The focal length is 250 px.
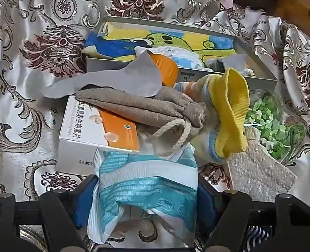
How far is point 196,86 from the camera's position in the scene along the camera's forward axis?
0.949ft

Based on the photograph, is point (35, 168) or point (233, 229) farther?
point (35, 168)

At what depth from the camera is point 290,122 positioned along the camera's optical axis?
32.6 cm

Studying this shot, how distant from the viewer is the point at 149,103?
0.840 ft

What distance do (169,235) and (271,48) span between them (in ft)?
1.823

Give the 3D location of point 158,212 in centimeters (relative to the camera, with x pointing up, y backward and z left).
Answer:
(-4.4, -12.1, -0.2)

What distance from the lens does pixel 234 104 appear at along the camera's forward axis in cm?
26.9

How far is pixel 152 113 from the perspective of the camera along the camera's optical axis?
256 millimetres

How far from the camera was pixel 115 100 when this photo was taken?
25.7 cm

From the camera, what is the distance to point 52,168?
0.749 feet

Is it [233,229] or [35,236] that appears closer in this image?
[233,229]

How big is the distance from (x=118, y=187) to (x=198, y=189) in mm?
42

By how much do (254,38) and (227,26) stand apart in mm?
106

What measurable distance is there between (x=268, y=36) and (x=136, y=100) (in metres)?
0.518

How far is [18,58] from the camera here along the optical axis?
1.155 feet

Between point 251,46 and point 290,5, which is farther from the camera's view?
point 290,5

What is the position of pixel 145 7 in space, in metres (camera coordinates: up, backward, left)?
(0.320, -0.621, 0.024)
